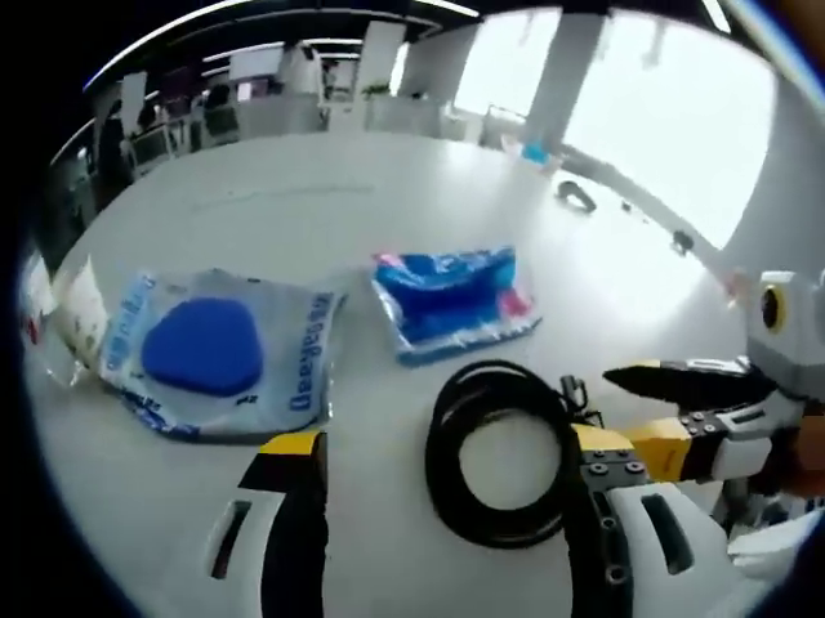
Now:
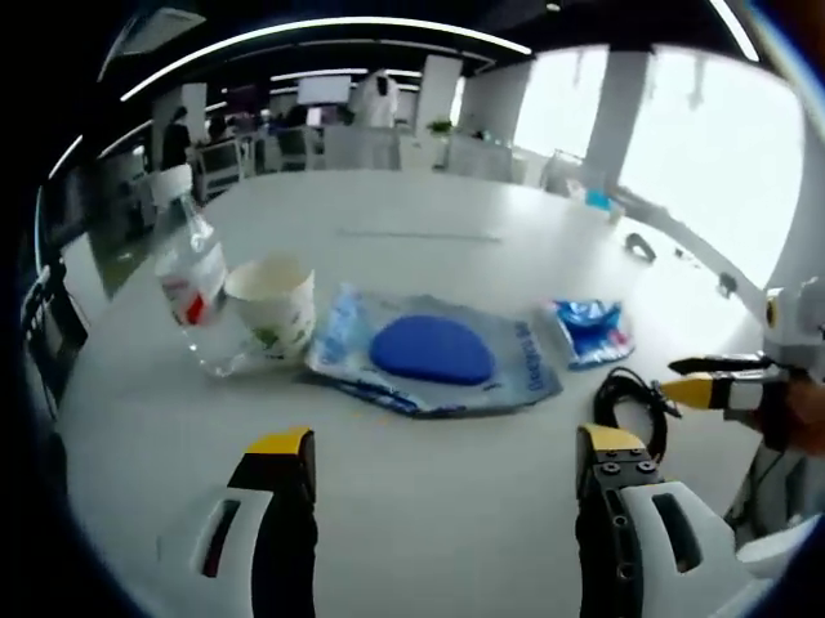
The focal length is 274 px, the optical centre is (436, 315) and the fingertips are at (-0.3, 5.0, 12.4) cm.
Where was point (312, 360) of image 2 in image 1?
[101, 367]
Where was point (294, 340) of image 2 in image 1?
[87, 347]
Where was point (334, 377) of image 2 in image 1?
[114, 386]
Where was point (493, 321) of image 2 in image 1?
[282, 296]
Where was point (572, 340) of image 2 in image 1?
[403, 316]
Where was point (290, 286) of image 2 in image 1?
[68, 289]
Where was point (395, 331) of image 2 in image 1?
[170, 324]
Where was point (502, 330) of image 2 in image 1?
[291, 309]
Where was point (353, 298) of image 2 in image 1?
[146, 286]
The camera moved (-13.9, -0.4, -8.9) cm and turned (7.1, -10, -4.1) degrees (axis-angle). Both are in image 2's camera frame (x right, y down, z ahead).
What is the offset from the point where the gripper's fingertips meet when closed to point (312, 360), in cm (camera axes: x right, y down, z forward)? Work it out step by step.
Same point in image 1: (101, 367)
Lens distortion: too large to triangulate
Estimated depth: about 20.4 cm
Right of the camera: about -10.0 cm
Down from the camera: about 3.6 cm
Offset = (right, down, depth) - fingertips = (-10.0, 3.6, 20.4) - (-0.3, 5.0, 12.4) = (-9.7, -1.4, 8.0) cm
Is that point where the fingertips would close? no
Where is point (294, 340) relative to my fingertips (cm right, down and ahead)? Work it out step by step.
Same point in image 1: (87, 347)
Lens distortion: too large to triangulate
Estimated depth: about 19.5 cm
Right of the camera: about -11.2 cm
Down from the camera: about 2.0 cm
Offset = (right, down, depth) - fingertips = (-11.2, 2.0, 19.5) - (-0.3, 5.0, 12.4) = (-10.9, -3.0, 7.1) cm
Is that point where the fingertips would close? no
